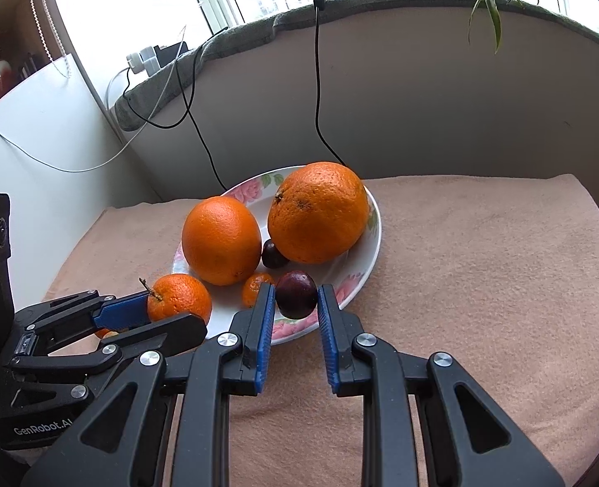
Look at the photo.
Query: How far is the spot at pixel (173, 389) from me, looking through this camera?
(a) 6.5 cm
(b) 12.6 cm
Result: (a) 6.5 cm
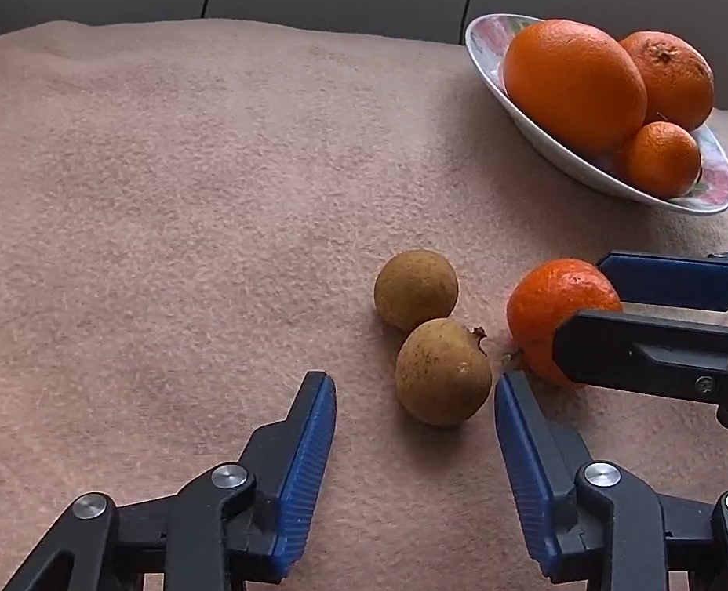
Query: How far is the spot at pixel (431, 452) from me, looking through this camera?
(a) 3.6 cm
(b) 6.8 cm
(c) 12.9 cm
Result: (c) 12.9 cm
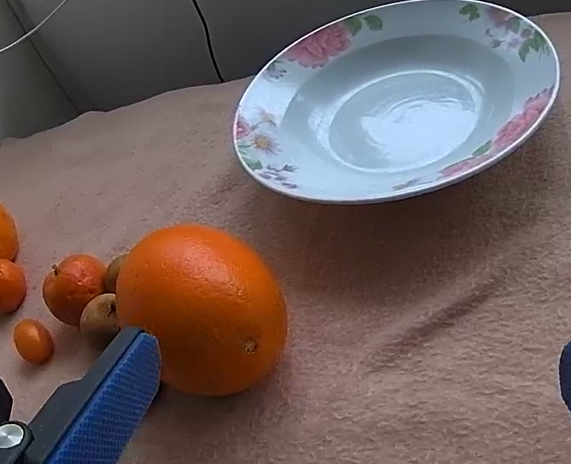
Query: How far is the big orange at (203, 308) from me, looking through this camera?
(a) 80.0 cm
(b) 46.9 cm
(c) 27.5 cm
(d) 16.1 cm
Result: (d) 16.1 cm
